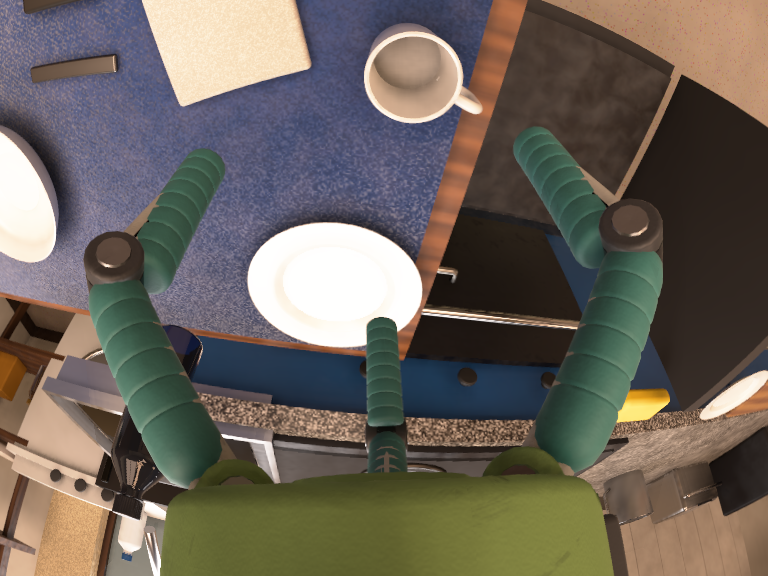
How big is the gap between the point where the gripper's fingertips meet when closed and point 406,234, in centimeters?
38.6

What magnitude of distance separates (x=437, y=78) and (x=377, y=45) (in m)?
0.101

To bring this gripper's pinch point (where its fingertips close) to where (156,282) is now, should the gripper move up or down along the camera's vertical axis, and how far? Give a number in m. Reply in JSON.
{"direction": "down", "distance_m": 0.021}

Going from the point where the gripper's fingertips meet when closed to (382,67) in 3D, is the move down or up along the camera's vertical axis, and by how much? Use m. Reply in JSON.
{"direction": "up", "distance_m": 0.202}

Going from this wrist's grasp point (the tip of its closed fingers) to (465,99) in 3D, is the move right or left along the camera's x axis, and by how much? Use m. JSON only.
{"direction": "right", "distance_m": 0.074}

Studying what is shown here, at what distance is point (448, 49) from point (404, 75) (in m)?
0.105

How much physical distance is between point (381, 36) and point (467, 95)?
0.102 metres

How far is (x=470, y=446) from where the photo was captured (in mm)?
707

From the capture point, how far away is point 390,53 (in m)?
0.336

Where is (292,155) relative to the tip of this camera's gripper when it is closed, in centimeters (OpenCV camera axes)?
(-10.4, -13.3, 29.6)

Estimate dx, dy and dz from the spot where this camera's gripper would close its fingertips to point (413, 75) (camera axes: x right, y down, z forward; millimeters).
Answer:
(34, -196, 225)

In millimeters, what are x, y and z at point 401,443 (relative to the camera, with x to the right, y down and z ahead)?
(6, 57, 133)

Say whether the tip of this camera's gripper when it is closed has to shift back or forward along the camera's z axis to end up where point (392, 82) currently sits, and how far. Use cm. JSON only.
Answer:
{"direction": "forward", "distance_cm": 23.0}

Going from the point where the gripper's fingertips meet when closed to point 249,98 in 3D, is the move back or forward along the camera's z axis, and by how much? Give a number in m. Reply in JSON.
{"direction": "forward", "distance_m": 0.242}

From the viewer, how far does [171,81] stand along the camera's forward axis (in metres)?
0.335

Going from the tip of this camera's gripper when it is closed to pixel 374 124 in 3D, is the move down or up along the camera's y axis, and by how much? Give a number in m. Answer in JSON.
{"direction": "up", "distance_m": 0.158}

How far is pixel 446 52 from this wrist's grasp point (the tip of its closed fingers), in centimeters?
24.9

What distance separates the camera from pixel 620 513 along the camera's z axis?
3.154 feet

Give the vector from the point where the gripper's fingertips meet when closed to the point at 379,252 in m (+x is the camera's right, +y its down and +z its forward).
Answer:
(-0.002, -0.025, 0.381)

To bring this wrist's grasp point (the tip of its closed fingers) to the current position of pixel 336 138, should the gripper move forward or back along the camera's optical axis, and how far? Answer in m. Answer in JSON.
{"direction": "forward", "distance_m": 0.282}
